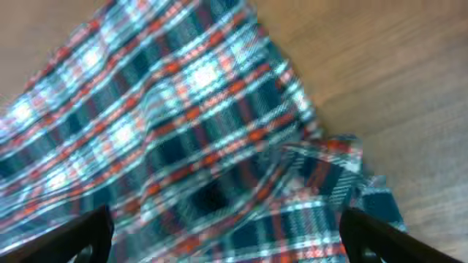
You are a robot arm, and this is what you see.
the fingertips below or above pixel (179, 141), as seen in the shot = below
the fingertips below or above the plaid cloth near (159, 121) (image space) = below
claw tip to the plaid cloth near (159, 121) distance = 11.0 cm
